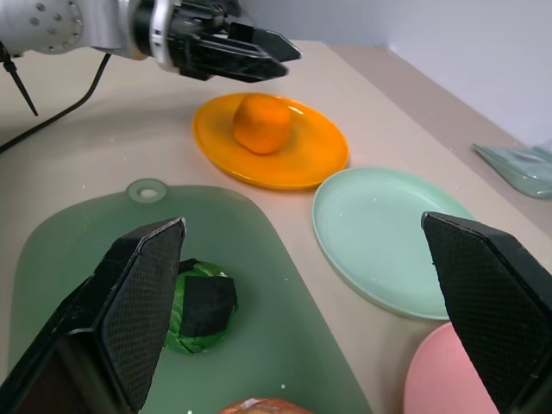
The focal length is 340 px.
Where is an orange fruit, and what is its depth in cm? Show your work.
Pixel: (264, 124)
Edges: (262, 94), (262, 154)
Apparent size = 154 - 94 = 60 px
Physical size ≈ 7.2 cm
Distance = focal length × physical size / apparent size = 340 × 7.2 / 60 = 40.8 cm
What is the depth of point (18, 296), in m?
0.24
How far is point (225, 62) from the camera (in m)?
0.29
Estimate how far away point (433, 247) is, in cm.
9.5
